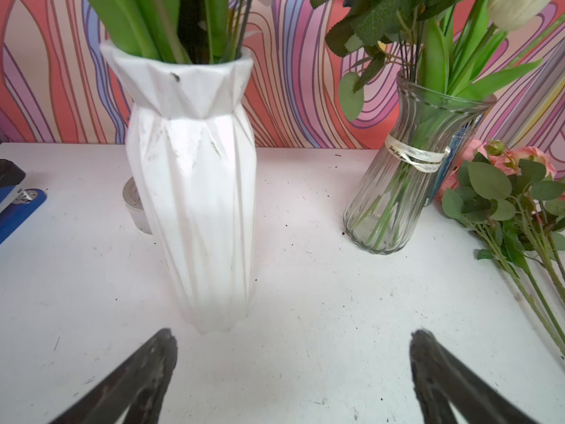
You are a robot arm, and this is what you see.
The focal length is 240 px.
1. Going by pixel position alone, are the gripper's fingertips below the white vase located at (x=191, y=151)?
Yes
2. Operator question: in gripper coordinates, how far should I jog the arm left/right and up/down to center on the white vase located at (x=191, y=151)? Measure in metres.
Left by 0.049 metres, up by 0.058 metres
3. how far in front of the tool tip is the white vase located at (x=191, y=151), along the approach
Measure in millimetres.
57 millimetres
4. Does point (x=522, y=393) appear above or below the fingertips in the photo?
Below
